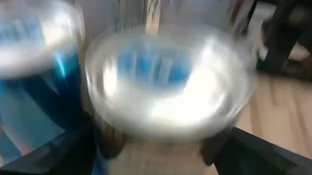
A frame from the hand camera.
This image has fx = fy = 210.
**Question:** how far up or down should you move the gripper, in its own frame, to line up on the lid @ column 167, row 87 (meters)? No need to be exact. Reply in plain English.
**Answer:** Estimate: 0.03 m up.

**Question:** How far from the camera would you say the lid @ column 167, row 87 is (meters)? No need to be exact. Reply in plain English.
**Answer:** I'd estimate 0.09 m.

